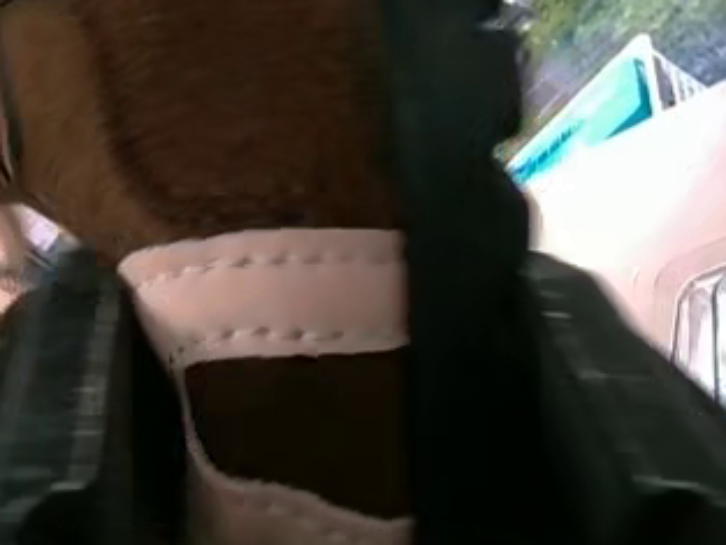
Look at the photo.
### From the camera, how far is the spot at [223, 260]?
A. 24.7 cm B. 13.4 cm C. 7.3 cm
C

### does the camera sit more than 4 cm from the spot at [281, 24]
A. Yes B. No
A

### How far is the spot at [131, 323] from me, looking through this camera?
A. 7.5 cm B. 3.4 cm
A

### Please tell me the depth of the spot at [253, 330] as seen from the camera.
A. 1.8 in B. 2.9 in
B

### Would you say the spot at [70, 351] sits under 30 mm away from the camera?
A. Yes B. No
B

